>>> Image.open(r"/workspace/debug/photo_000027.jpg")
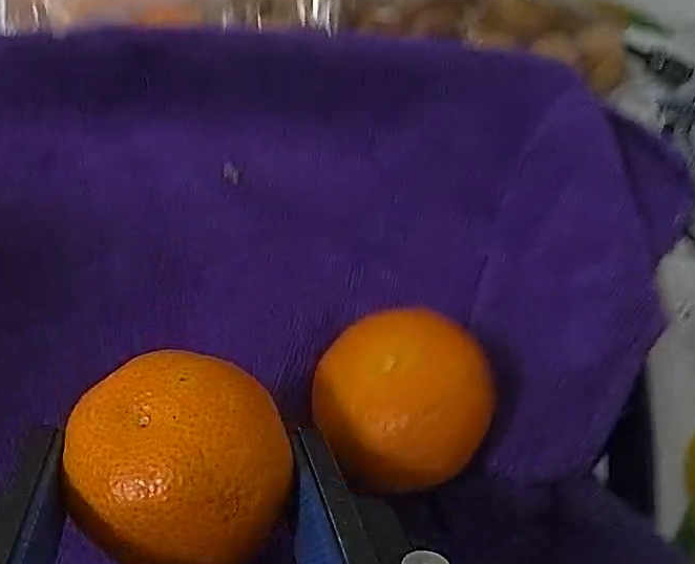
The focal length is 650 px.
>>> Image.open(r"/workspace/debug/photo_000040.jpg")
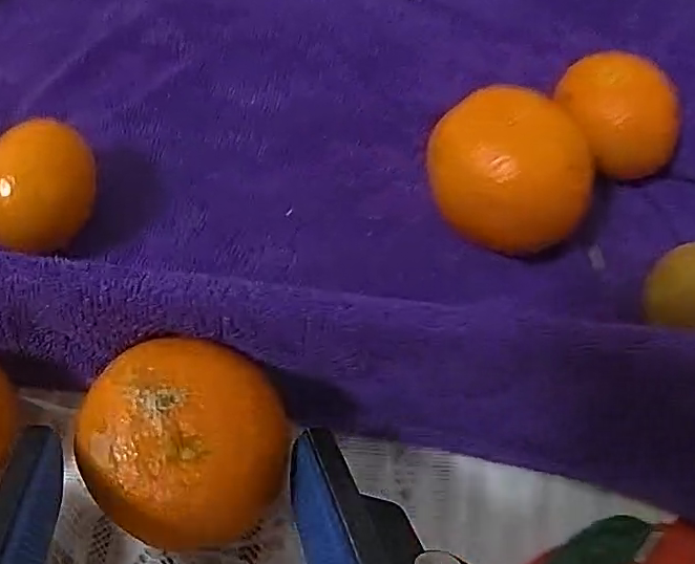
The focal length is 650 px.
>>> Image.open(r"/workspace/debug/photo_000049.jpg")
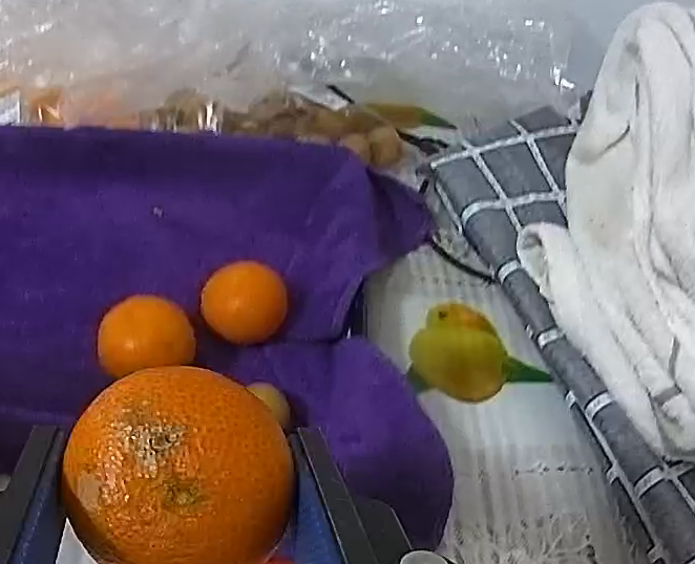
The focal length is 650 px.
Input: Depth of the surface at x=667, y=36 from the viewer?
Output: 0.298 m.
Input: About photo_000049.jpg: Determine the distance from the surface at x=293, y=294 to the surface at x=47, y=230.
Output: 0.146 m.
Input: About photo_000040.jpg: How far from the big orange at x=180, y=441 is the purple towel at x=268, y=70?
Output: 0.139 m.
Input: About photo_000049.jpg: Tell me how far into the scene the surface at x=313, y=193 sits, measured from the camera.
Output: 0.366 m.
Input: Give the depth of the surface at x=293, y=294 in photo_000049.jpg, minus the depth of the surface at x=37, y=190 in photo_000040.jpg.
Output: 0.177 m.
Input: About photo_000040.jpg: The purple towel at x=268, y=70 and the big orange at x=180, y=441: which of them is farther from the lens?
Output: The purple towel.
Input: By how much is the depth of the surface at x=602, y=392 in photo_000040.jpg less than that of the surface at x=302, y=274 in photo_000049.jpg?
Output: 0.204 m.
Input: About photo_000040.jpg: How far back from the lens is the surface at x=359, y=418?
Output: 0.135 m.
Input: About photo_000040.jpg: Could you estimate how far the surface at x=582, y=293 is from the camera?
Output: 0.161 m.
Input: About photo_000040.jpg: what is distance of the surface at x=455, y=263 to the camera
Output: 0.164 m.
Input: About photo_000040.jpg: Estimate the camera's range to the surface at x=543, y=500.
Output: 0.135 m.
